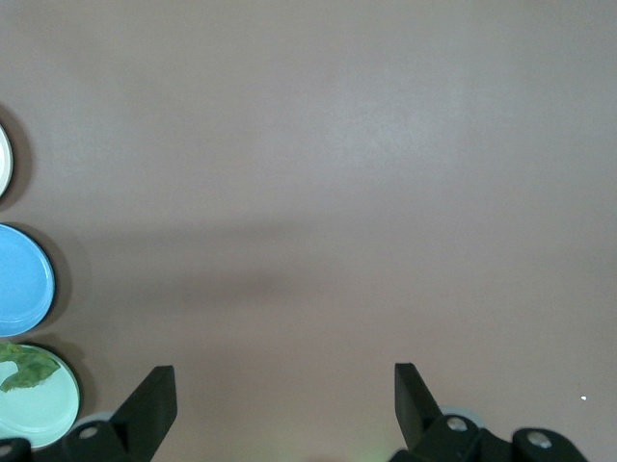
**Question:** Give me the range from the camera to point (595, 185).
**Answer:** Measured from the camera, point (595, 185) is 60.3 cm away.

**Question:** Distance of the lettuce seen at (24, 368) relative to point (460, 179)?
**Answer:** Between point (460, 179) and the lettuce seen at (24, 368), the distance is 80.7 cm.

**Question:** what depth is the lettuce seen at (24, 368) at
**Answer:** The estimated depth of the lettuce seen at (24, 368) from the camera is 64.1 cm.

**Question:** What's the depth of point (19, 213) in this frame?
**Answer:** The depth of point (19, 213) is 62.0 cm.

**Question:** Which of these two is further from the camera: point (479, 64), point (469, 426)?
**Answer:** Of point (479, 64) and point (469, 426), the one farther from the camera is point (479, 64).

